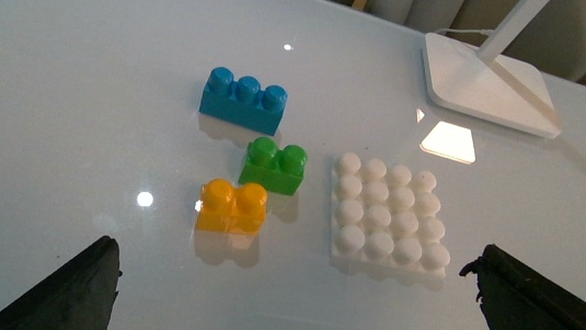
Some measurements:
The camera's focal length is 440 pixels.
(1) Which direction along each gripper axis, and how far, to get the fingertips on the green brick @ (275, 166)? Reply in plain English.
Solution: The fingertips will meet the green brick @ (275, 166) after a gripper-frame move of 13 mm to the right, 159 mm down and 312 mm forward.
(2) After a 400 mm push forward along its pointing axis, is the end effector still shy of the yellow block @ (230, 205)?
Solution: No
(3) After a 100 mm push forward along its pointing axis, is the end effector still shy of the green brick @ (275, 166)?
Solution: Yes
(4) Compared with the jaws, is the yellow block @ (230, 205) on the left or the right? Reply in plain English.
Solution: Compared with the jaws, the yellow block @ (230, 205) is off to the left.
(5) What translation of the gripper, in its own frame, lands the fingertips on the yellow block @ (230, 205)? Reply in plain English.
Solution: Using the gripper's own axes, the move from the fingertips to the yellow block @ (230, 205) is 31 mm to the left, 165 mm down and 252 mm forward.
